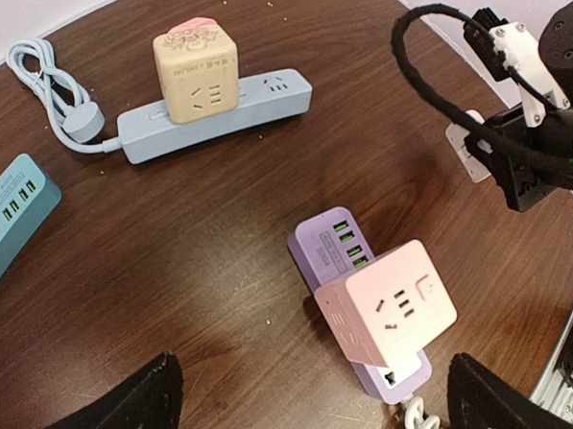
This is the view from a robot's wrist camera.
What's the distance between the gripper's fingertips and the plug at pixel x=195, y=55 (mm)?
Approx. 204 millimeters.
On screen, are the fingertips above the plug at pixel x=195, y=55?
No.
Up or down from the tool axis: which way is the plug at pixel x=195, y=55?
Up.
